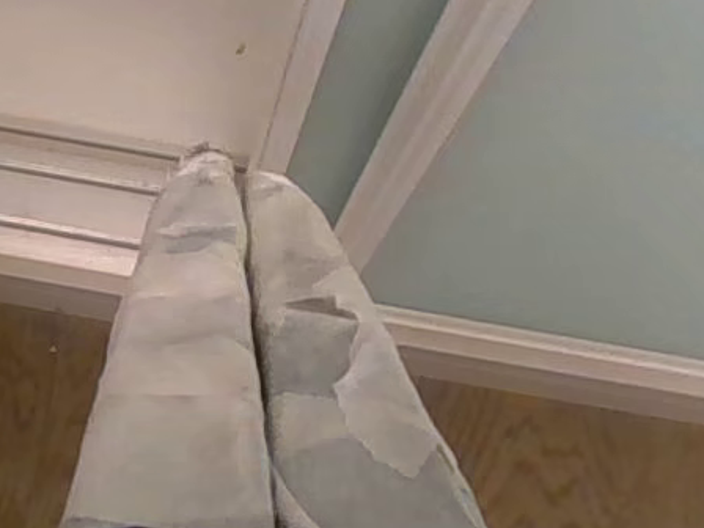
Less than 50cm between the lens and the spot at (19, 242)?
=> Nope.
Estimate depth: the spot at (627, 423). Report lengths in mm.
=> 794mm.
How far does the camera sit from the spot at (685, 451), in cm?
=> 79.8cm.
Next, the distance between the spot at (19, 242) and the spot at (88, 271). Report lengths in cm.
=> 5.1cm.
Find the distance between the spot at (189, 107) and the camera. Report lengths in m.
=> 0.707m.
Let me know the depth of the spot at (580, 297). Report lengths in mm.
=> 640mm.
